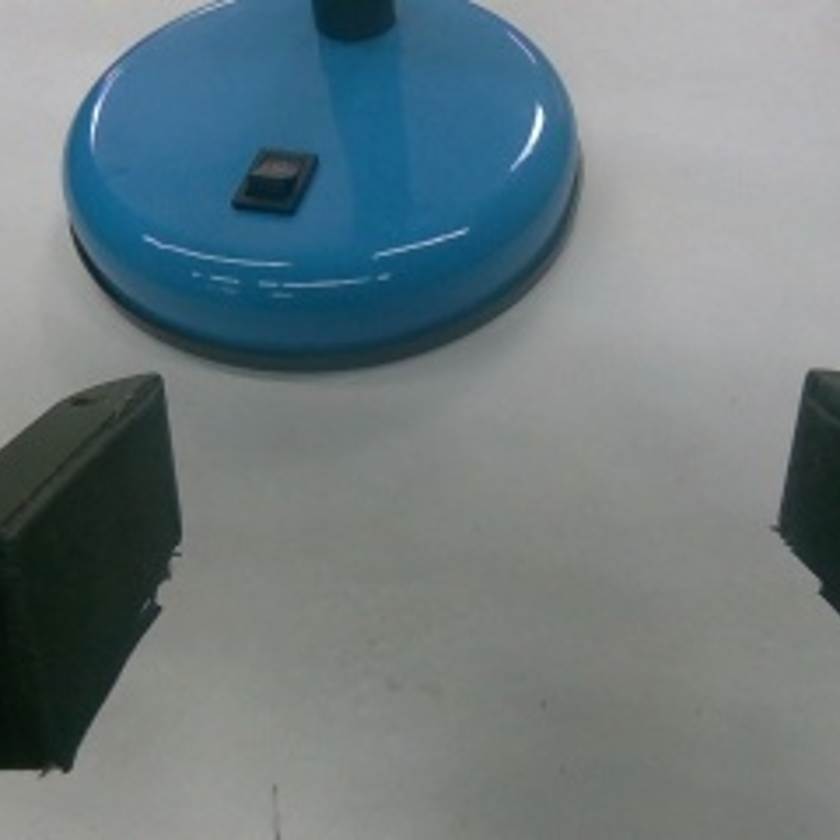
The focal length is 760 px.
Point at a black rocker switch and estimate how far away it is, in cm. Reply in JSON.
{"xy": [274, 180], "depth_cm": 17.9}
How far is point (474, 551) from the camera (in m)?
0.16
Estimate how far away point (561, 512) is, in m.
0.16
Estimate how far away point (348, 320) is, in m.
0.17
